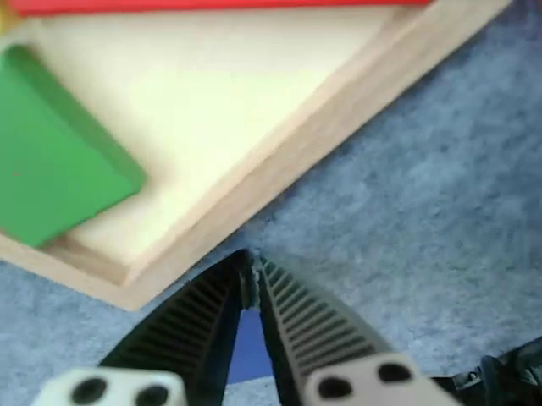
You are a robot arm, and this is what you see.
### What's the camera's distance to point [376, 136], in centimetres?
9.2 cm

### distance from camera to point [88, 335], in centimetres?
13.9 cm

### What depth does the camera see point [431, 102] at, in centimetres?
8.7 cm

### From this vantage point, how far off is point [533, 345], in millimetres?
157 mm

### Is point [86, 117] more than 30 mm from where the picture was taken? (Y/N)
Y

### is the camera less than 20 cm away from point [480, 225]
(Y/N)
Y

